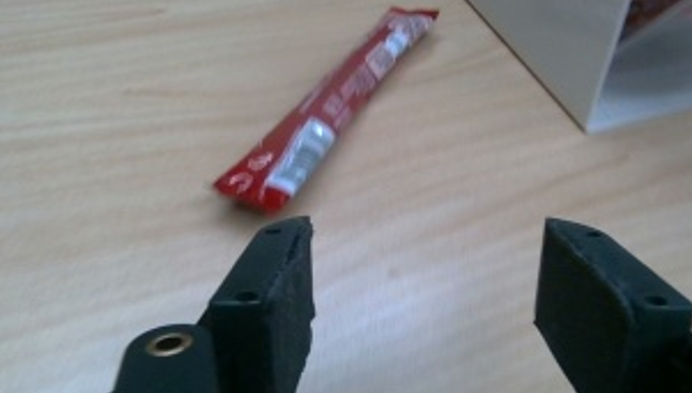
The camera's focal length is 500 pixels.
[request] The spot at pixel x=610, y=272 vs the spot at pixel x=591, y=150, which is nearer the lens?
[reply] Between the spot at pixel x=610, y=272 and the spot at pixel x=591, y=150, the lens is nearest to the spot at pixel x=610, y=272.
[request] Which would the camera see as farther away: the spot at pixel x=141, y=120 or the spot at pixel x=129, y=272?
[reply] Of the spot at pixel x=141, y=120 and the spot at pixel x=129, y=272, the one sitting further away is the spot at pixel x=141, y=120.
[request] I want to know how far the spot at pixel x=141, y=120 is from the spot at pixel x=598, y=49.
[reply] The real-world distance between the spot at pixel x=141, y=120 and the spot at pixel x=598, y=49 is approximately 7in.
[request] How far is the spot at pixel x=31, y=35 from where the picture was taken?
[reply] The spot at pixel x=31, y=35 is at a depth of 9in.
